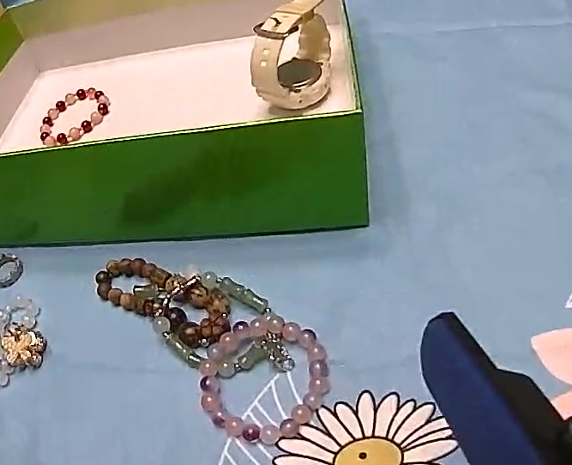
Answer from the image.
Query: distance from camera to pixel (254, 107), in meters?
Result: 0.340
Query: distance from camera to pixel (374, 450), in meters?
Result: 0.197
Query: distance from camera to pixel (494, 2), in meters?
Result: 0.388
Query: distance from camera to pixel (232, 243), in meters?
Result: 0.274
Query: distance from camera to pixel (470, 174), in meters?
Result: 0.279
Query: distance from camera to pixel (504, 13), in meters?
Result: 0.376
